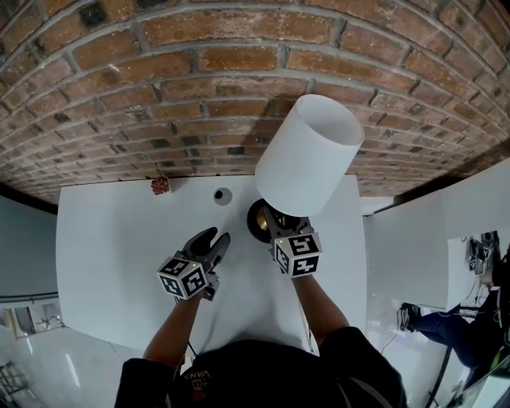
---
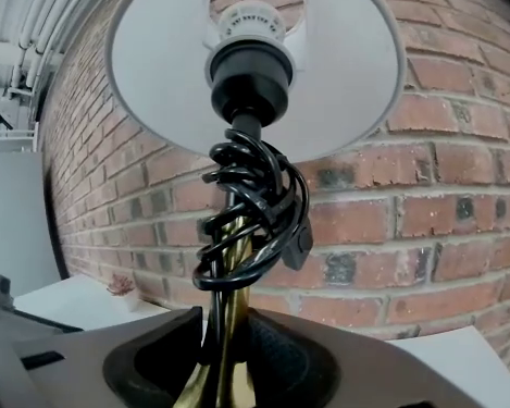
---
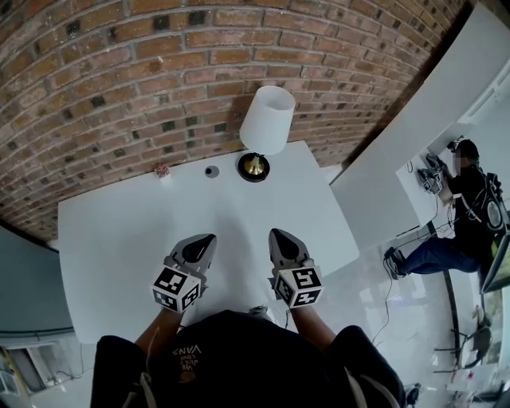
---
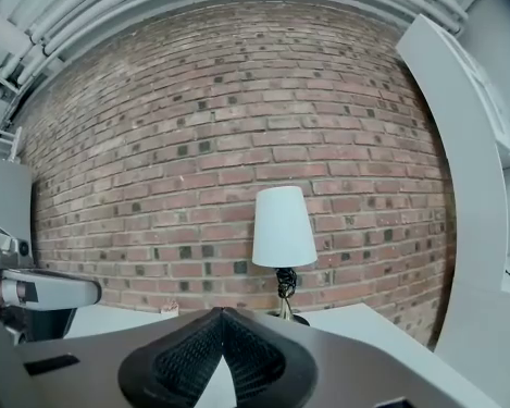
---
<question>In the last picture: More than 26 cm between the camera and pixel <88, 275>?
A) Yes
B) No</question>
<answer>A</answer>
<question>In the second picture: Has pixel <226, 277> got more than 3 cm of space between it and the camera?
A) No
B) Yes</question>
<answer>B</answer>
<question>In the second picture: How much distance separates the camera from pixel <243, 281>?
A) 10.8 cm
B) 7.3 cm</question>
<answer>B</answer>
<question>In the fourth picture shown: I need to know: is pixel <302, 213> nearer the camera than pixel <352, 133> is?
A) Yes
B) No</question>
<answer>A</answer>
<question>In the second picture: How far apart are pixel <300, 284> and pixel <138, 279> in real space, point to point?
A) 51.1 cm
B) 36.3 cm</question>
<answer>B</answer>
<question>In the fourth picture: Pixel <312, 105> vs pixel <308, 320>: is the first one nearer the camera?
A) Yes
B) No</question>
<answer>B</answer>
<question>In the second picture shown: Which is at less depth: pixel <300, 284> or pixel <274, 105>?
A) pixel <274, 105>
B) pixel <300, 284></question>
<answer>A</answer>
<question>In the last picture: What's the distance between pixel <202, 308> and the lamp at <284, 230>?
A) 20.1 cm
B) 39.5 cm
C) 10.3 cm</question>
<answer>B</answer>
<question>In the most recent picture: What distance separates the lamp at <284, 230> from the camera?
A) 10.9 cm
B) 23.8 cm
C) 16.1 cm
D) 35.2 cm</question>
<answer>D</answer>
